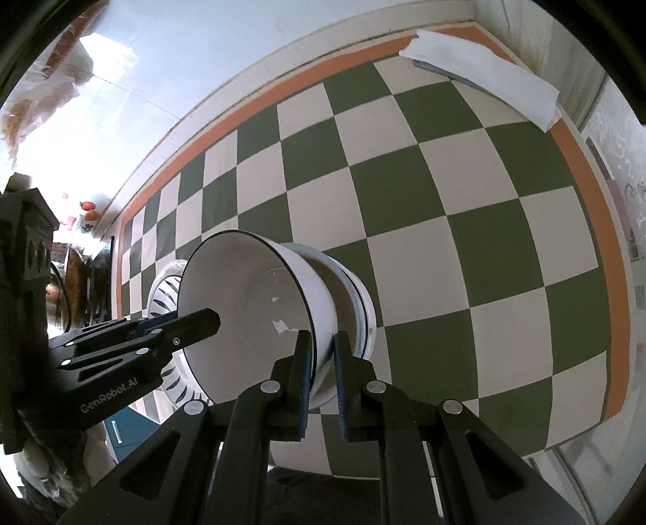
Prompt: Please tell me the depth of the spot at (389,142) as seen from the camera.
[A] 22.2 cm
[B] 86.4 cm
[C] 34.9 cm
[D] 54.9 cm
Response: A

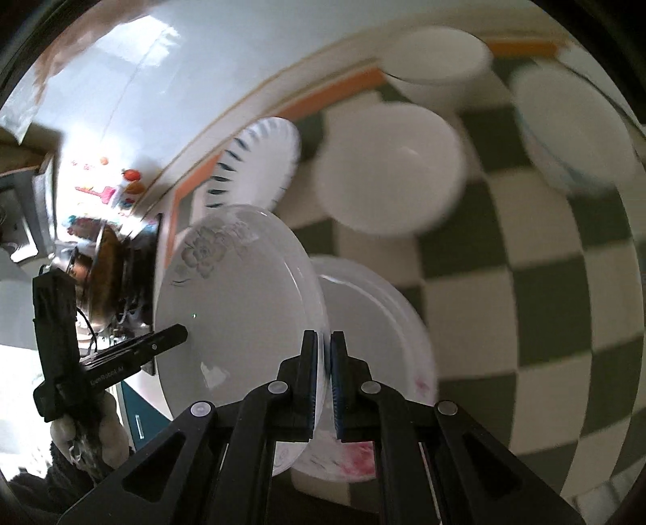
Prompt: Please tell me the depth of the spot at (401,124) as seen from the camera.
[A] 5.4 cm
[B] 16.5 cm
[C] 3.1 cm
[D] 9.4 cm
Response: B

